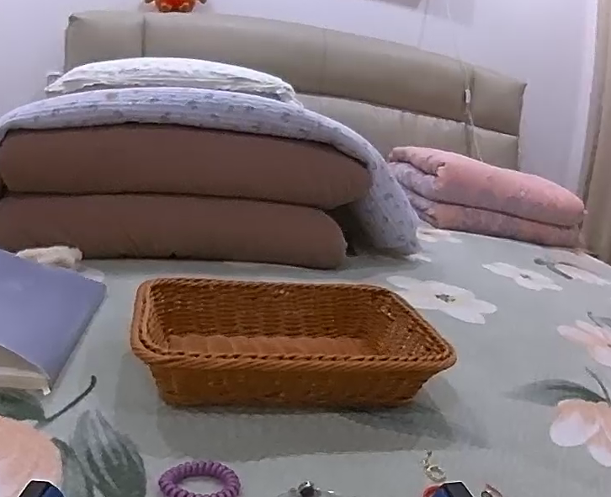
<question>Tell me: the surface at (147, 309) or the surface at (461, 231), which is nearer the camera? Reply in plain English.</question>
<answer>The surface at (147, 309) is closer to the camera.</answer>
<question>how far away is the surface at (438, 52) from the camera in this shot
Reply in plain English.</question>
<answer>The camera is 87.8 inches from the surface at (438, 52).</answer>
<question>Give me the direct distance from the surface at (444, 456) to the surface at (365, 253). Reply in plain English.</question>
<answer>It's about 27.1 inches.</answer>
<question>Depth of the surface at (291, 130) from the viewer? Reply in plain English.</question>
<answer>I'd estimate 35.0 inches.</answer>
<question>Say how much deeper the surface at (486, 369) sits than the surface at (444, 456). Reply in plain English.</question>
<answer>Approximately 7.5 inches.</answer>
